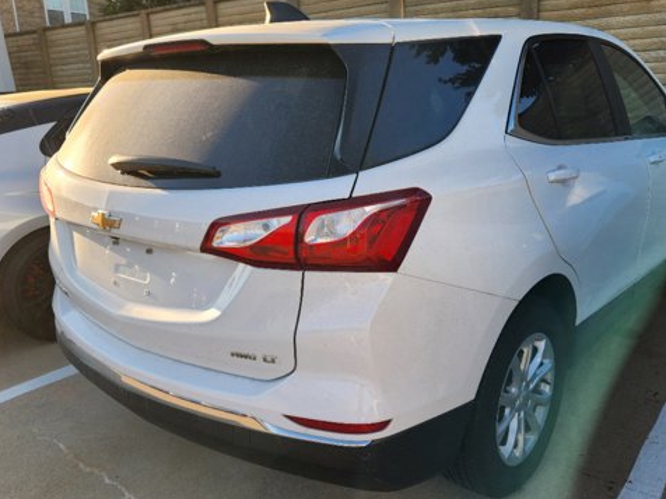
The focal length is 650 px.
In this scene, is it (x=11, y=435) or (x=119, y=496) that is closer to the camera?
(x=119, y=496)

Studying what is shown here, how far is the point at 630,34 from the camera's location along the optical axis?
6.56 m

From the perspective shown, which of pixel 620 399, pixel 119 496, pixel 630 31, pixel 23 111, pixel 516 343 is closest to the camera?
pixel 516 343

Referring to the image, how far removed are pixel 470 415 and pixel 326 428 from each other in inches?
19.6

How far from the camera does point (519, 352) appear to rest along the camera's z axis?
2.26 meters

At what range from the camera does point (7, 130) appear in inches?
156

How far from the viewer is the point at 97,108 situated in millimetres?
2683

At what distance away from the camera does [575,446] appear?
2745mm

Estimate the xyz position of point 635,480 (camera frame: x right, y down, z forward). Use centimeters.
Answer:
(121, 92, 249)

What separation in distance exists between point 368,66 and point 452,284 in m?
0.69

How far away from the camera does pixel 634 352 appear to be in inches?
142

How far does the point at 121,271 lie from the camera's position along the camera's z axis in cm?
226

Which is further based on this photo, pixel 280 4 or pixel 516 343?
pixel 280 4

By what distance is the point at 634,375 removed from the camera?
132 inches

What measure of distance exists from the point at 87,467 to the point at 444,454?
165cm

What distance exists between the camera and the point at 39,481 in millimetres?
2740

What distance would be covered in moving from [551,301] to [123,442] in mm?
1980

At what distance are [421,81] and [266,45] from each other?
504mm

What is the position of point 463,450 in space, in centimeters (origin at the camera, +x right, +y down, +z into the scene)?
(43, 66, 210)

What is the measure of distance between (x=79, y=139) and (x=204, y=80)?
74 centimetres

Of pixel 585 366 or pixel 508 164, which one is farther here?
pixel 585 366

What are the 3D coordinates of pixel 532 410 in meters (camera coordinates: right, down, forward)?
(0.77, 0.62, 2.43)

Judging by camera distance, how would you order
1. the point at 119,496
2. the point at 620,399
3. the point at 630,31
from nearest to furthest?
the point at 119,496, the point at 620,399, the point at 630,31
